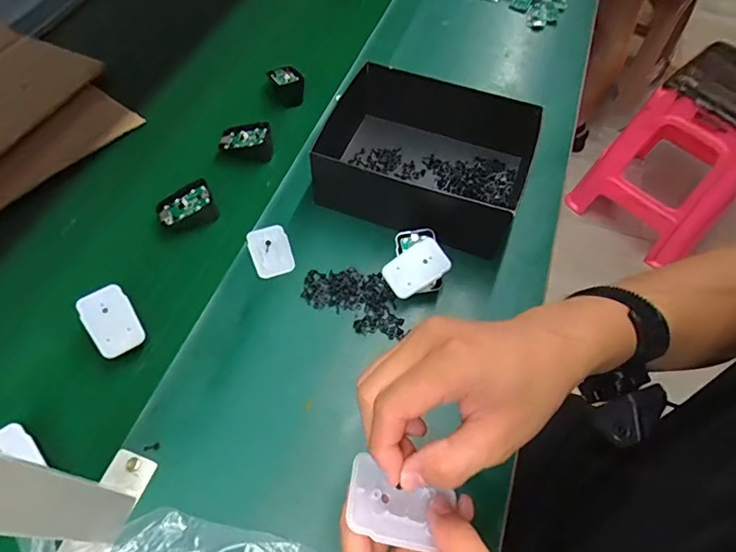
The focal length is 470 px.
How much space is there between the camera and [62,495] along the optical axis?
302 millimetres

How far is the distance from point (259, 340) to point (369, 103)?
1.225 ft

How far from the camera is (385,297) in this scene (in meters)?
0.515

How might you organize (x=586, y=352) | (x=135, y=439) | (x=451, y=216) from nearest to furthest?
(x=586, y=352)
(x=135, y=439)
(x=451, y=216)

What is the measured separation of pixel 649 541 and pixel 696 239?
1.412m

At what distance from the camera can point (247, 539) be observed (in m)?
0.392

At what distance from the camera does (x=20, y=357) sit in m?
0.472

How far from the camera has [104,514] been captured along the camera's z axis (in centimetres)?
35.6

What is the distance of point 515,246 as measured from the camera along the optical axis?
0.556 m

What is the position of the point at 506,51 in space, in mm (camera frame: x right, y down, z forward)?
(230, -375, 787)

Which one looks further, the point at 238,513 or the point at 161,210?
the point at 161,210

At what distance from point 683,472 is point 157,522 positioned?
414mm

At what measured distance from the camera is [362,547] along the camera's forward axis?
24.4cm

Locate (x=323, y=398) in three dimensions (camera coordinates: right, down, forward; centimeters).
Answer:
(-4.3, 11.9, 45.6)

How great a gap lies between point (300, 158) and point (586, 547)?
51.7 centimetres

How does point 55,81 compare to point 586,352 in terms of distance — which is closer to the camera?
point 586,352

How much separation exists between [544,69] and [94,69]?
2.274 ft

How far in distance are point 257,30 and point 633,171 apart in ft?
4.748

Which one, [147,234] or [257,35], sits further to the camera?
[257,35]

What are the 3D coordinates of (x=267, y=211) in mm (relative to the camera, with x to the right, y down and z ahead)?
(-123, -80, 581)

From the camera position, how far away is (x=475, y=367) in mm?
232

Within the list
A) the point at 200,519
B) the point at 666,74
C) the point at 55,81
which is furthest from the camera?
the point at 666,74

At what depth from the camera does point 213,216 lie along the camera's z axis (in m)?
0.585
